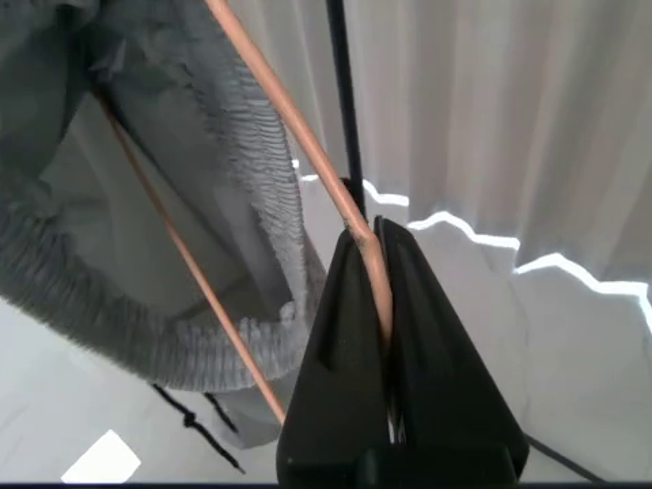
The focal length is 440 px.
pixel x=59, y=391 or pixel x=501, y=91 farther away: Pixel x=59, y=391
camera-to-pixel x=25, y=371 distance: 5 feet
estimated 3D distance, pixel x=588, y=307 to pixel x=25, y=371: 6 feet
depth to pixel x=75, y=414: 4 feet
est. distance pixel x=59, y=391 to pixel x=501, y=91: 5 feet
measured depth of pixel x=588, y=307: 4 feet
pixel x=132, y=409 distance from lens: 4 feet
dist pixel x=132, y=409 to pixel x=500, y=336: 4 feet
